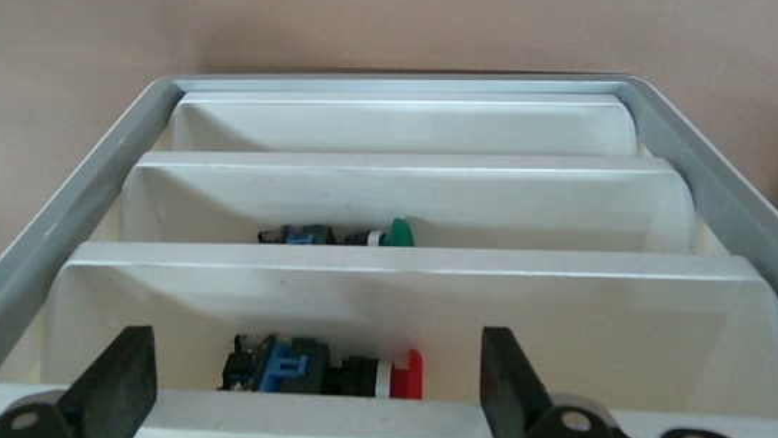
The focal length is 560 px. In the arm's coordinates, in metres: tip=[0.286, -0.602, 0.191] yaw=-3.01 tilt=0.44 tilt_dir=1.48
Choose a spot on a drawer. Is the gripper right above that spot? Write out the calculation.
Drawer: at (321, 422)
Going straight down, the gripper lands at: (318, 358)
Error right in the picture ≈ 0.004 m
Error up in the picture ≈ -0.003 m
Picture right, in the arm's axes = (cos(yaw), sin(yaw)) = (cos(-3.01), sin(-3.01)) = (-0.991, -0.131)
Picture up, in the arm's axes = (-sin(yaw), cos(yaw)) = (0.131, -0.991)
Move = error right * picture right + error up * picture up = 0.004 * (-0.991, -0.131) + (-0.003) * (0.131, -0.991) = (-0.004, 0.002) m
Goal = tip + move = (0.286, -0.602) + (-0.004, 0.002) = (0.282, -0.600) m
Distance to move = sqrt((-0.004)^2 + 0.002^2) = 0.004 m
Lined up (within 0.02 m)? 0.004 < 0.02, so yes
